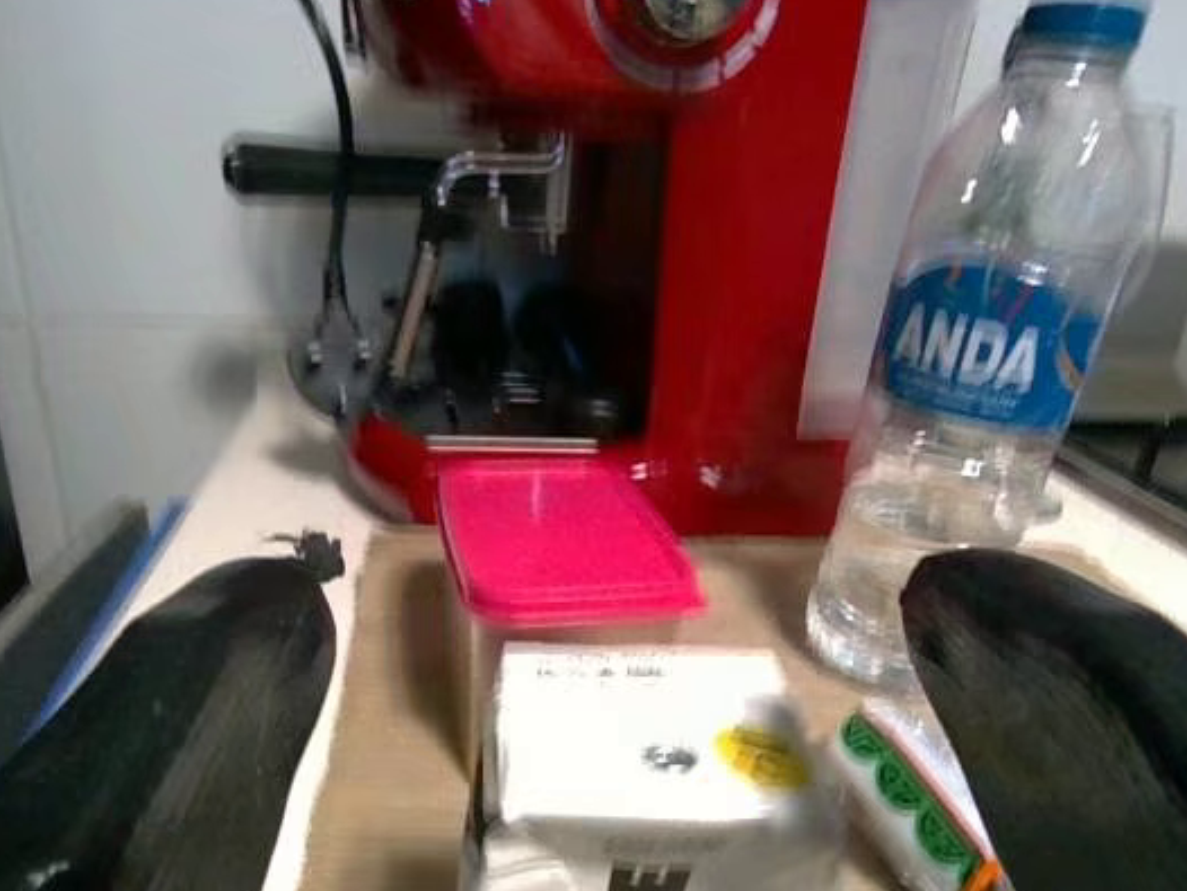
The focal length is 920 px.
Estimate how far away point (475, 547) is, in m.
0.26
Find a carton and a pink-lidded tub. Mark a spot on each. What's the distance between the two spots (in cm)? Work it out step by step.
Carton: pixel (648, 856), depth ≈ 12.1 cm
Pink-lidded tub: pixel (560, 567), depth ≈ 25.0 cm
Offset across the image ≈ 3.0 cm
Depth offset = 25.0 - 12.1 = 12.9 cm
Total distance = √(offset across the image² + depth offset²) = √(3.0² + 12.9²) = 13.2 cm
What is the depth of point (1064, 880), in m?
0.08
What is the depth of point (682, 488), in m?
0.40
